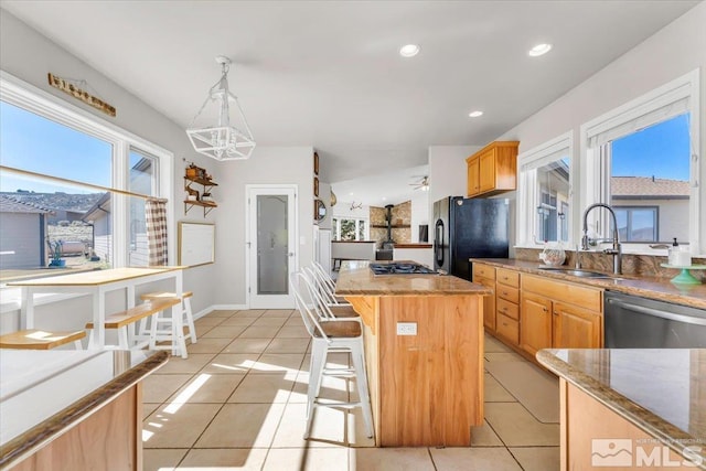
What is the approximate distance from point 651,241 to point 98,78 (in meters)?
4.60

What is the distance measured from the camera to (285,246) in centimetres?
482

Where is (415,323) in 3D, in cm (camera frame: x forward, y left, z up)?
(165, -33, -47)

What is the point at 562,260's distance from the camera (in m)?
2.95

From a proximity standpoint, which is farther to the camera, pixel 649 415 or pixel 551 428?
pixel 551 428

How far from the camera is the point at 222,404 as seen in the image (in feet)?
6.97

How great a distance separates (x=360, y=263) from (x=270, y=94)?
1.91 meters

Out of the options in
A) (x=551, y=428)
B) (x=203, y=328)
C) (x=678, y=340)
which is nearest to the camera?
(x=678, y=340)

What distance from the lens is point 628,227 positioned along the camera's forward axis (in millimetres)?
2500

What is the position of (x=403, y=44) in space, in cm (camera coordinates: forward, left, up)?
(224, -36, 138)

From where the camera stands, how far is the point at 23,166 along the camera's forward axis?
212 cm

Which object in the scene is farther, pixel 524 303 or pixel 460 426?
pixel 524 303

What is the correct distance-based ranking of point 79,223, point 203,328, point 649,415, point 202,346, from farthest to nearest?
point 203,328
point 202,346
point 79,223
point 649,415

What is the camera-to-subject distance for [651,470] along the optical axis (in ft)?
1.67

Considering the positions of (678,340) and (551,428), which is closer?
(678,340)

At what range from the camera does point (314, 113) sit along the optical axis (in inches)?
137

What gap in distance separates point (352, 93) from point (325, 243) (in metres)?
4.25

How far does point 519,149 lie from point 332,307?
311 cm

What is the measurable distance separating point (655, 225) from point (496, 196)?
7.04 feet

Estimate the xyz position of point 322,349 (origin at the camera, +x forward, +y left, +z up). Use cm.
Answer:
(182, 18, -67)

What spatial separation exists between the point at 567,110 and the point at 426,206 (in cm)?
886

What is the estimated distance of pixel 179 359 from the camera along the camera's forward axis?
290cm

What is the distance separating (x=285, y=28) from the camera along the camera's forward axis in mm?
2059
